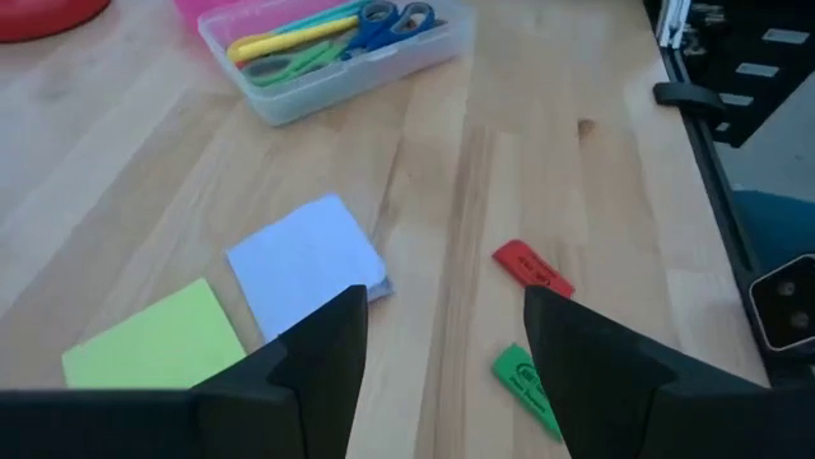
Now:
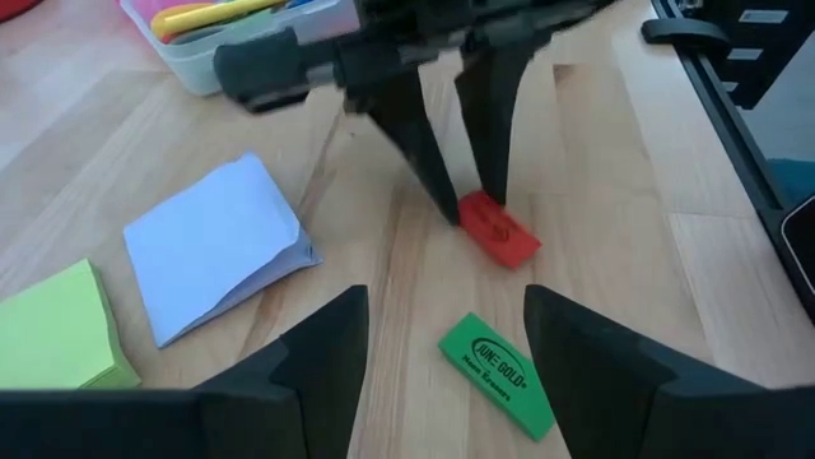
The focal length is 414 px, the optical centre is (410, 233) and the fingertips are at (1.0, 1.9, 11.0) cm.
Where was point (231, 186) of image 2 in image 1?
[318, 223]
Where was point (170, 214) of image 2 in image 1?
[267, 243]
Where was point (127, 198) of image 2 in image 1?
[224, 222]
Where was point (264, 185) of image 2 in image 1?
[347, 225]
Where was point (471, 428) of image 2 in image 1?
[516, 432]
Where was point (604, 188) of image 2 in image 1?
[617, 242]
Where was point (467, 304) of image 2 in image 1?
[512, 335]
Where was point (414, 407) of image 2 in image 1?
[474, 415]
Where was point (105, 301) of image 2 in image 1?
[225, 315]
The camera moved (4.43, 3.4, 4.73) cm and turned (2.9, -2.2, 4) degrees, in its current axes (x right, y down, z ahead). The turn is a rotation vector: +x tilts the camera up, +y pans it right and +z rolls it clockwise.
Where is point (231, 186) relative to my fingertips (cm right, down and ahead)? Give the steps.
Same point in image 1: (318, 223)
Lens distortion: small
With the camera's turn undone = (318, 223) rotated by (-2.9, 2.2, -4) degrees = (335, 250)
Parallax in x = 335 − 231 = 104 px
Pixels from centre = 335 − 410 = -75 px
Depth = (focal length × move right − pixels from centre × move ahead) ÷ parallax = (414 × 4.43 − (-75) × 4.73) ÷ 104 = (1834.02 − (-354.75)) ÷ 104 = 2188.77 ÷ 104 = 21.0 cm
Right of the camera = (x − centre x) × depth ÷ focal length = (231 − 410) × 21.0 ÷ 414 = -9.1 cm
Down from the camera = (y − centre y) × depth ÷ focal length = (186 − 233) × 21.0 ÷ 414 = -2.4 cm
From the fingertips = (right, down, depth) − fingertips = (-9.1, -2.4, 21.0) − (1.0, 1.9, 11.0) = (-10.1, -4.3, 10.0) cm
Would the fingertips close on that exact spot? no
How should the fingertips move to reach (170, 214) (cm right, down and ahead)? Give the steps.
Same point in image 1: (267, 243)
Lens distortion: small
With the camera's turn undone = (267, 243) rotated by (-2.9, 2.2, -4) degrees = (286, 273)
Parallax in x = 286 − 170 = 116 px
Pixels from centre = 286 − 410 = -124 px
Depth = (focal length × move right − pixels from centre × move ahead) ÷ parallax = (414 × 4.43 − (-124) × 4.73) ÷ 116 = (1834.02 − (-586.52)) ÷ 116 = 2420.54 ÷ 116 = 20.9 cm
Right of the camera ≈ -12.3 cm
Down from the camera ≈ -0.9 cm
From the fingertips = (right, down, depth) − fingertips = (-12.3, -0.9, 20.9) − (1.0, 1.9, 11.0) = (-13.3, -2.8, 9.9) cm
Would the fingertips close on that exact spot? no
